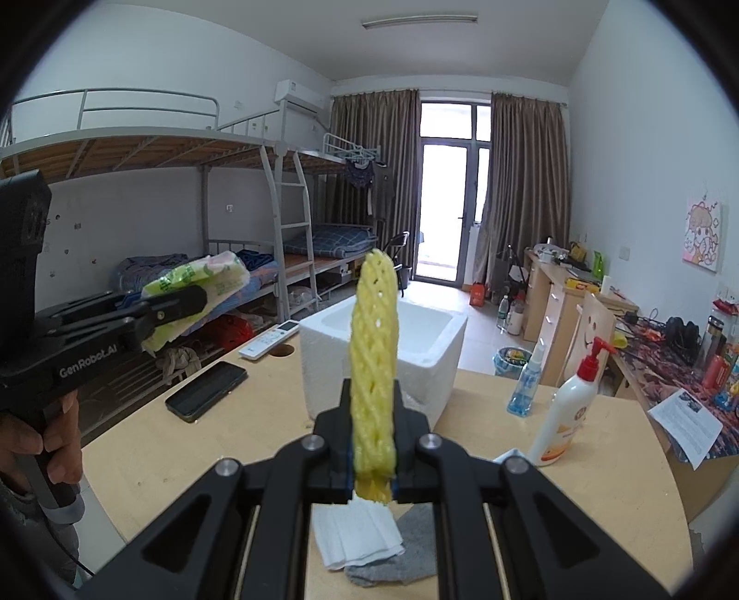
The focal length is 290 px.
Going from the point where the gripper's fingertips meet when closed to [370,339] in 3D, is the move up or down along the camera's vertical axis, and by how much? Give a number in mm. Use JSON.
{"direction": "up", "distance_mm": 28}

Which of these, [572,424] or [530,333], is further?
[530,333]

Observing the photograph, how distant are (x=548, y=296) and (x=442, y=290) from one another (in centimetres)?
164.4

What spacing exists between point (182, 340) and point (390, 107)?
12.196 feet

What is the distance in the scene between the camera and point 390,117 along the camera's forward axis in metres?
3.186

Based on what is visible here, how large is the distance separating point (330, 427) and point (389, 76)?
14.750 feet

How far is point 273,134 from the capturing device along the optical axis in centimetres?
265.4

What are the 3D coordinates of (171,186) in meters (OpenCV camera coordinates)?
(-1.721, -1.103, 1.814)

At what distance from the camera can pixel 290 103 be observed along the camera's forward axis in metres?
2.664

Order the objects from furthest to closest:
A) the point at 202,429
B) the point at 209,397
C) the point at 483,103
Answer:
1. the point at 483,103
2. the point at 209,397
3. the point at 202,429

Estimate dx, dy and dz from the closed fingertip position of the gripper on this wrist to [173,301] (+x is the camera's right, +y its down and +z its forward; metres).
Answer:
(-0.120, -0.044, 0.012)

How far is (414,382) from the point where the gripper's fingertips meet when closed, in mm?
165

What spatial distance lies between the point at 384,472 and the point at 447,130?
4.105 m

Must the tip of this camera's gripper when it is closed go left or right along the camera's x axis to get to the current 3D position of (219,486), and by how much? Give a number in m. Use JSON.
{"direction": "left", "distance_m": 0.037}

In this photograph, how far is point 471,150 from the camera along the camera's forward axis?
10.188 feet

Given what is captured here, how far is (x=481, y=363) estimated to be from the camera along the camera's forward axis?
6.557 ft

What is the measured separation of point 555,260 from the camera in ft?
7.179

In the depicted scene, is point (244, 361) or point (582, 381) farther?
point (244, 361)

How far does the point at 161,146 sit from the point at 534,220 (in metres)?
3.735

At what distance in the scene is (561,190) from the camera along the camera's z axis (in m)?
2.635

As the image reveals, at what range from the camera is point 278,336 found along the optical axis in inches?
24.43

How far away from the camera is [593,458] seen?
0.983ft

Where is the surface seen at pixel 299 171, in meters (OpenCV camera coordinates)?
(-0.539, -1.082, 1.906)

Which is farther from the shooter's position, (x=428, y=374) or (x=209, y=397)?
(x=209, y=397)

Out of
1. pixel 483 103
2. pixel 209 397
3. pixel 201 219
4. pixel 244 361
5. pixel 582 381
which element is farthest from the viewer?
pixel 483 103

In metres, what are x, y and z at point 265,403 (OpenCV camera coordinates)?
(-0.173, 0.148, 0.432)

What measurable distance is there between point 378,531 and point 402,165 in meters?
3.865
